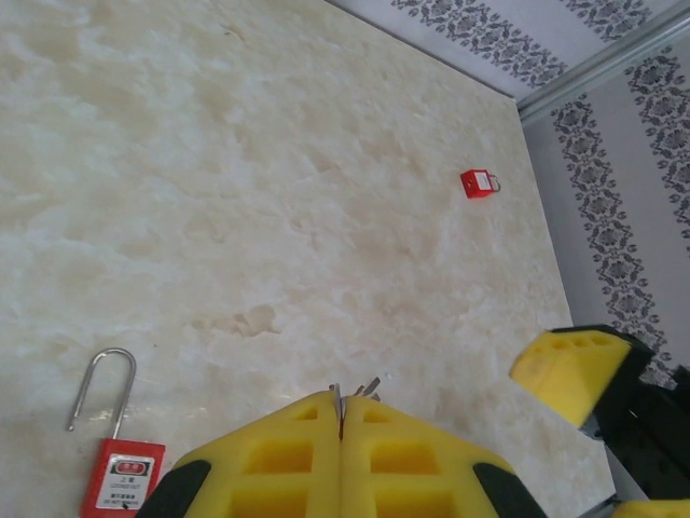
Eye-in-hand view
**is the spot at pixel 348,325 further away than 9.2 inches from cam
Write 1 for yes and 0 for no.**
1

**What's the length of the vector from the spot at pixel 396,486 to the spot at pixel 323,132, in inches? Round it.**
18 inches

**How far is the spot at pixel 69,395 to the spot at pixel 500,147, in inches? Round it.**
28 inches

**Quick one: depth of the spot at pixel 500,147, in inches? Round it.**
29 inches

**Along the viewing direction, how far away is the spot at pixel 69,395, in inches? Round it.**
11 inches

